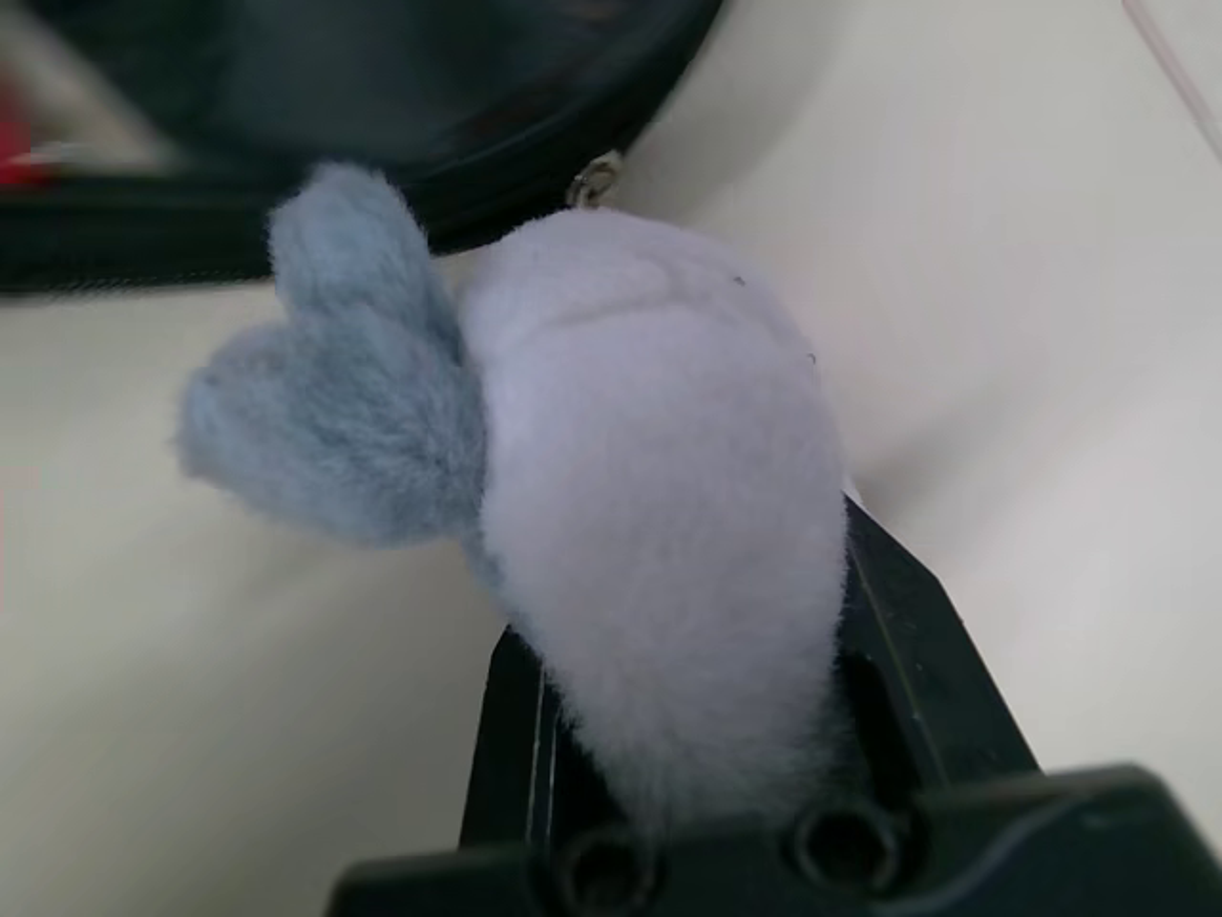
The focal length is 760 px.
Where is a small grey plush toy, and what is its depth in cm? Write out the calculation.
Location: (613, 421)
Opposite edges: (274, 216), (833, 657)
Size in pixels = √((833 − 274)² + (657 − 216)²) = 712 px
Actual size ≈ 6.0 cm
Distance = focal length × actual size / size in pixels = 760 × 6.0 / 712 = 6.4 cm
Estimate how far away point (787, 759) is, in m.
0.062
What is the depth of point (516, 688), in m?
0.070
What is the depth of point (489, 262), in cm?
7.4
